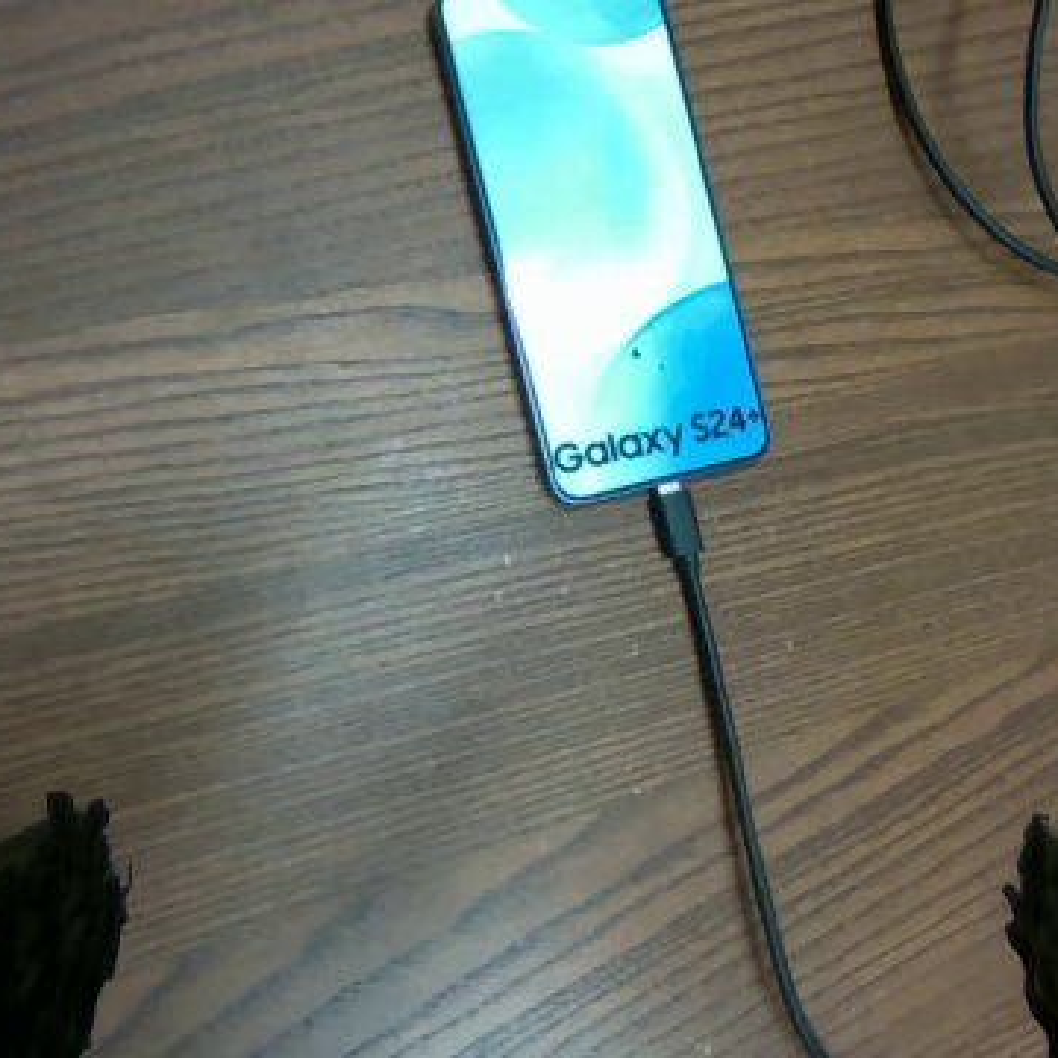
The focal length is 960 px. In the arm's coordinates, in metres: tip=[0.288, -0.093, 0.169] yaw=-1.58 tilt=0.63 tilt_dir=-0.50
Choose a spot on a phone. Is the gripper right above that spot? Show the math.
Phone: pixel (603, 230)
Spot straight below the gripper: (356, 707)
Error right in the picture ≈ 0.069 m
Error up in the picture ≈ 0.143 m
Picture right, in the arm's axes = (cos(yaw), sin(yaw)) = (cos(-1.58), sin(-1.58)) = (-0.009, -1.000)
Picture up, in the arm's axes = (-sin(yaw), cos(yaw)) = (1.000, -0.009)
Move = error right × picture right + error up × picture up = 0.069 × (-0.009, -1.000) + 0.143 × (1.000, -0.009) = (0.142, -0.070) m
Target = tip + move = (0.288, -0.093) + (0.142, -0.070) = (0.430, -0.163) m
Length of the move = √(0.142² + (-0.070)²) = 0.158 m
Lined up (within 0.02 m)? 0.158 ≥ 0.02, so no
